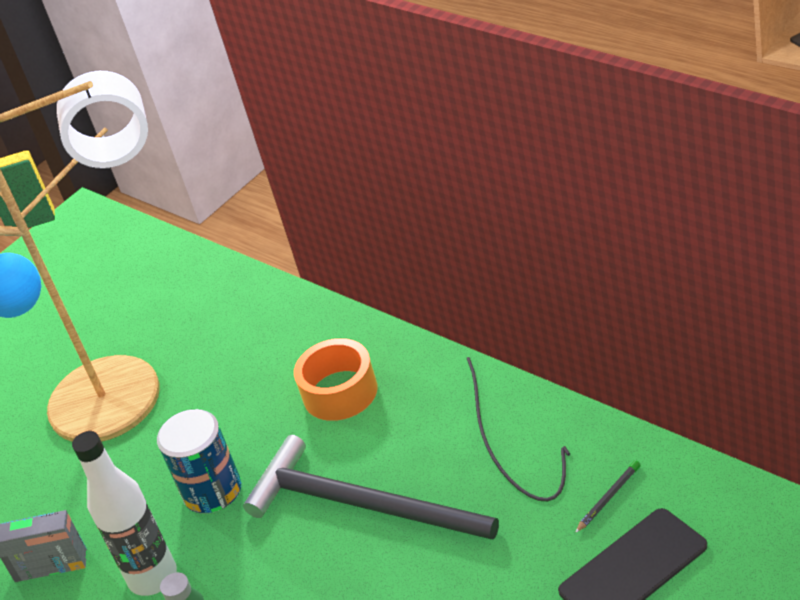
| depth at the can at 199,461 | 1.79 m. |
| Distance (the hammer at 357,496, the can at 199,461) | 0.19 m. |
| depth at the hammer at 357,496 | 1.80 m. |
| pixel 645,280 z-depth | 2.25 m. |
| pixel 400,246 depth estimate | 2.62 m. |
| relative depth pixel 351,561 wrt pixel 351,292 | -1.06 m. |
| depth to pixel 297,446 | 1.88 m. |
